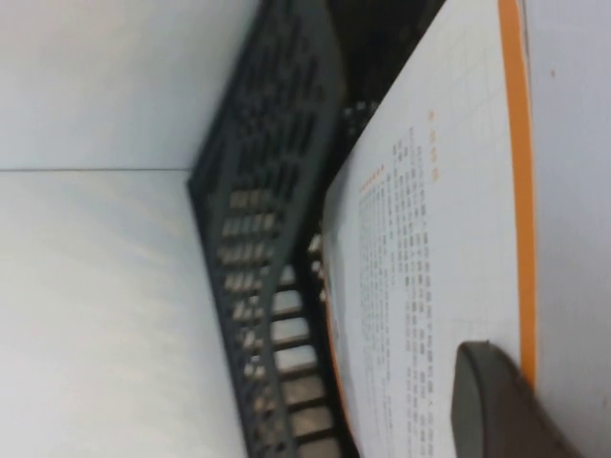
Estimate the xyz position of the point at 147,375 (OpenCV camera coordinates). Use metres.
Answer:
(-0.121, 0.108, 0.452)

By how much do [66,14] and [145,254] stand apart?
0.741 feet

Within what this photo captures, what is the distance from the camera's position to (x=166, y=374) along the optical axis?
18.03 inches

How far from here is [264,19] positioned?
0.301 metres

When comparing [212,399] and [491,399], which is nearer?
[491,399]

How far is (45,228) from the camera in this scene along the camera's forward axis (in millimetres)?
470

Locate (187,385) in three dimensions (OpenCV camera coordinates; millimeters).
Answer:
(-91, 119, 460)

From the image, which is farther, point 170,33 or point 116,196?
point 116,196

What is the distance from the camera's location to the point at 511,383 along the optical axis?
0.091 meters

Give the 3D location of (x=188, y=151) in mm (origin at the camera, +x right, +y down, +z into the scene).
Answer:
(-95, -71, 481)

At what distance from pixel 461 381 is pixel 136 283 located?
0.409 metres

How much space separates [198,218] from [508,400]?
0.412m

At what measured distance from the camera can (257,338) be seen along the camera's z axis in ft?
1.252

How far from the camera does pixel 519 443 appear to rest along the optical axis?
0.074m

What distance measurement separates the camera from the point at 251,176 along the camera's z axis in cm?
34.8

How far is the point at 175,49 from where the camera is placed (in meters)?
0.354

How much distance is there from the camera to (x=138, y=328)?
0.465 metres

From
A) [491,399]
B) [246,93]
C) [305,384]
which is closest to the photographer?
[491,399]

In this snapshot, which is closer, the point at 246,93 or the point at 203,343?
the point at 246,93

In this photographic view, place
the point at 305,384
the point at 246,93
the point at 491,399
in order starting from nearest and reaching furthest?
the point at 491,399 < the point at 246,93 < the point at 305,384

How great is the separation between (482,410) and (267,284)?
10.33 inches

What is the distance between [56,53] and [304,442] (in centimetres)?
29.1

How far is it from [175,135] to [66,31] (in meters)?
0.137
